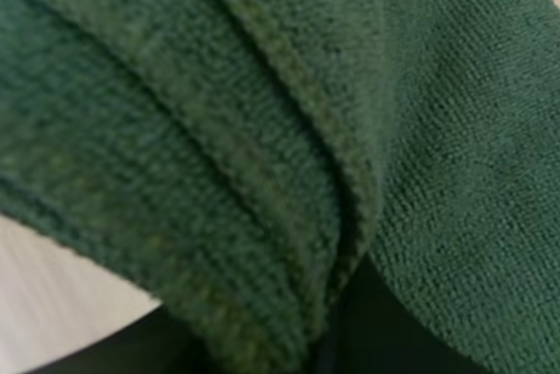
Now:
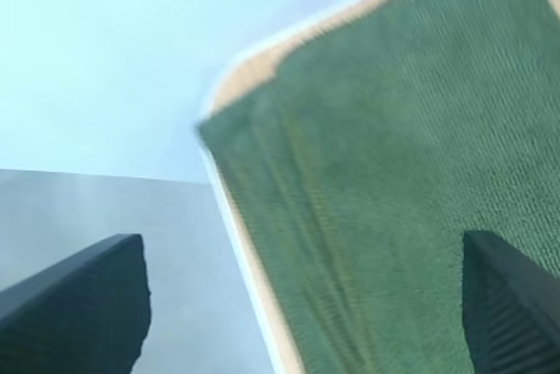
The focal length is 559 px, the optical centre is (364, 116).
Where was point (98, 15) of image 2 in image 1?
out of view
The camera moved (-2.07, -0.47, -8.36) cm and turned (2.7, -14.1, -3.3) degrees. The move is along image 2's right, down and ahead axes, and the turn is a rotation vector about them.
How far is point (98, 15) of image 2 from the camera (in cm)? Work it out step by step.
In image 1: out of view, so can't triangulate
Depth ≈ 22.4 cm
